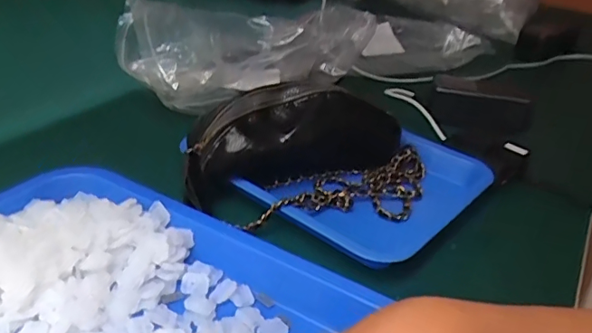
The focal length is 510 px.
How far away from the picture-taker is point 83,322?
1.119ft

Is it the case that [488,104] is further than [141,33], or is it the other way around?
[488,104]

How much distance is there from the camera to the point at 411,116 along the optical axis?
2.172ft

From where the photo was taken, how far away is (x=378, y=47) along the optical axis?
98.8cm

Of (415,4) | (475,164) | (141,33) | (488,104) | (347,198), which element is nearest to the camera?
(347,198)

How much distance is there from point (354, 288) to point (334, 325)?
31mm

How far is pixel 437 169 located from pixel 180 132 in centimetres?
32.9

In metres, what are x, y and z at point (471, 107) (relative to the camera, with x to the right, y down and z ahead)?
(0.246, -0.083, 0.715)

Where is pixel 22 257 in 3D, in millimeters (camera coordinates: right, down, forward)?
(-191, 64, 356)

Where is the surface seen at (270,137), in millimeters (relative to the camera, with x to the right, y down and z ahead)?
(-25, -29, 498)

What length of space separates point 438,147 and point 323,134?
0.147 meters

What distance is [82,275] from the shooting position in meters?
0.374

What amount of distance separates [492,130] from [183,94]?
0.454 metres

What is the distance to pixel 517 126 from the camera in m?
0.753

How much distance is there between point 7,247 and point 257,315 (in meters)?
0.184

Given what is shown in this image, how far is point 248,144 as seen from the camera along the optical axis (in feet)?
1.607

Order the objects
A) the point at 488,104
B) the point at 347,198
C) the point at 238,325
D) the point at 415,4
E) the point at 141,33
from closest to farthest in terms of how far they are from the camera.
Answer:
1. the point at 238,325
2. the point at 347,198
3. the point at 141,33
4. the point at 488,104
5. the point at 415,4

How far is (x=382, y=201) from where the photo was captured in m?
0.520

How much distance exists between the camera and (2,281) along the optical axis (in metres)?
0.337

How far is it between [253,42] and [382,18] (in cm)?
44.3

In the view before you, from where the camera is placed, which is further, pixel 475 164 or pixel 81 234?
pixel 475 164

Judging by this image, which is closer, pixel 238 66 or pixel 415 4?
pixel 238 66

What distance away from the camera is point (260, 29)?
69.5 centimetres
